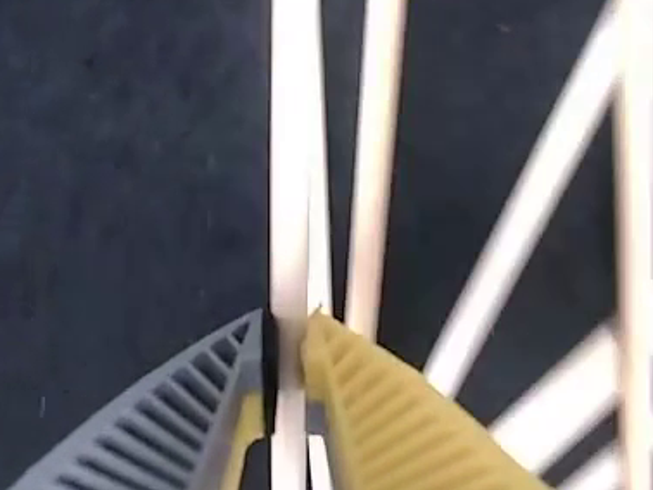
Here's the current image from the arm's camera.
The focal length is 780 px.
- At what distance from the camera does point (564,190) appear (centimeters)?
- about 14.5 centimeters
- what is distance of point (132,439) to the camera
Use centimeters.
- about 9.9 centimeters
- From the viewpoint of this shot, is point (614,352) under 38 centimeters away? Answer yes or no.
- yes
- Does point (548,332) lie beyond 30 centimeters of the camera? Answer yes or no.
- no
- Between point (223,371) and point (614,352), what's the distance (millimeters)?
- about 84 millimeters
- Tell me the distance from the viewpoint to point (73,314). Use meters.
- about 0.156 meters
